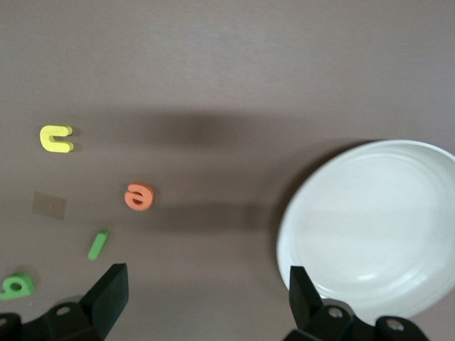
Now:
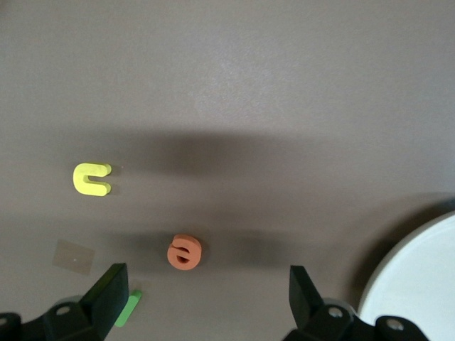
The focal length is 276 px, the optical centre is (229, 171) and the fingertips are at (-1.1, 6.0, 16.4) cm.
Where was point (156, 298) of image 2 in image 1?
[120, 236]
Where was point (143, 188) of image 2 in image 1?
[101, 145]
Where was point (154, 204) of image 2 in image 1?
[111, 158]
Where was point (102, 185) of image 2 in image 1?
[65, 143]
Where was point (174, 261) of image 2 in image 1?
[130, 203]
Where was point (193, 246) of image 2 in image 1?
[146, 190]
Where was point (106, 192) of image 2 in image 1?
[69, 150]
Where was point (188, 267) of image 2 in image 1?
[142, 208]
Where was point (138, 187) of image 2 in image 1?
[97, 144]
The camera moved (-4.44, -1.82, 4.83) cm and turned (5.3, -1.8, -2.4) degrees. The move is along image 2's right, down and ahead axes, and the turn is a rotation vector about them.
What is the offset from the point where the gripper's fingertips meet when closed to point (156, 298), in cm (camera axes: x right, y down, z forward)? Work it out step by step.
Same point in image 1: (120, 236)
Lens distortion: small
With the camera's turn undone = (120, 236) rotated by (-5.3, 1.8, 2.4) degrees = (124, 258)
Parallax in y = 258 - 298 = -40 px
Pixels from centre = 258 - 171 = 87 px
Depth = (focal length · move down - pixels from centre · move ahead) / parallax = (276 · (-1.82) - 87 · 4.83) / (-40) = (-502.32 - 420.21) / (-40) = -922.53 / (-40) = 23.1 cm
Right of the camera = (x - centre x) · depth / focal length = (156 - 229) · 23.1 / 276 = -6.1 cm
Down from the camera = (y - centre y) · depth / focal length = (298 - 171) · 23.1 / 276 = 10.6 cm
Offset = (right, down, depth) - fingertips = (-6.1, 10.6, 23.1) - (-1.1, 6.0, 16.4) = (-5.0, 4.6, 6.7) cm
Is that point where the fingertips would close? no
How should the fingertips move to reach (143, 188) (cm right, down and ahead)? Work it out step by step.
Same point in image 1: (101, 145)
Lens distortion: small, but the shift is too small to rely on once the turn is undone
Depth ≈ 20.6 cm
Right of the camera = (x - centre x) · depth / focal length = (143 - 229) · 20.6 / 276 = -6.4 cm
Down from the camera = (y - centre y) · depth / focal length = (188 - 171) · 20.6 / 276 = 1.3 cm
Offset = (right, down, depth) - fingertips = (-6.4, 1.3, 20.6) - (-1.1, 6.0, 16.4) = (-5.3, -4.7, 4.2) cm
Is that point where the fingertips would close? no
